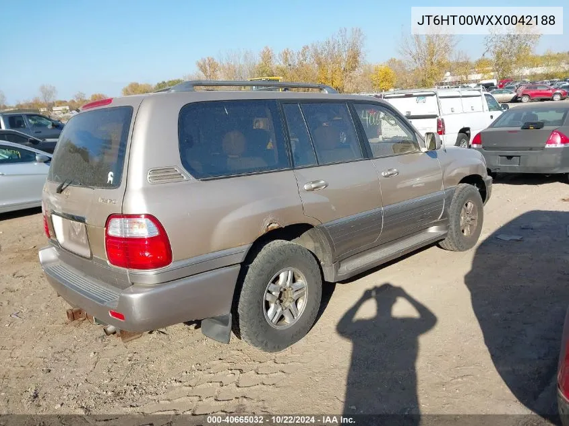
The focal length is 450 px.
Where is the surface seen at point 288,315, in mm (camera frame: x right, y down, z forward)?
(29, 802, 3473)

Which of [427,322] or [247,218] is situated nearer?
[247,218]

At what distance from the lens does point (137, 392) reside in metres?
3.09

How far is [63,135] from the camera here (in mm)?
3555

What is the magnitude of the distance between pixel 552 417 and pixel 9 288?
17.3 feet

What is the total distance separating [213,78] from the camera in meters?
26.8

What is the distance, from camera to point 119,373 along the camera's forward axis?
3329 millimetres

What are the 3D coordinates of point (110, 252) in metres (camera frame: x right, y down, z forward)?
(-1.11, 0.25, 2.83)

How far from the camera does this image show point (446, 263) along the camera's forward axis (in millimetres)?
5025

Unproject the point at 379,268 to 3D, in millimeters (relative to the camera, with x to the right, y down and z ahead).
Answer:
(1068, 626, 5001)

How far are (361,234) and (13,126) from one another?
16.3m

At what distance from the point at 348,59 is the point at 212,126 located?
84.0 feet

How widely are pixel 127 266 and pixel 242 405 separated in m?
1.16

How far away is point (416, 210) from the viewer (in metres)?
4.52

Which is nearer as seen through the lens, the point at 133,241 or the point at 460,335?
the point at 133,241

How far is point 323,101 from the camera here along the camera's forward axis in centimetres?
399

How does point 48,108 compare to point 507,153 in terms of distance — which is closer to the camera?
point 507,153

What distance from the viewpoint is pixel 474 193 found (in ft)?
17.3

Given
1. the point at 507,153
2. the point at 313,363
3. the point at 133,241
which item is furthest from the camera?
the point at 507,153

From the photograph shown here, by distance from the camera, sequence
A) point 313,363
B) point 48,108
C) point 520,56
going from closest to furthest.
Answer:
point 313,363
point 520,56
point 48,108

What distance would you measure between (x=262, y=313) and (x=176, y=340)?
37.9 inches

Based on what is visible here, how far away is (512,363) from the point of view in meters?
3.11

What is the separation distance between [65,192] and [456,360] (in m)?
3.08
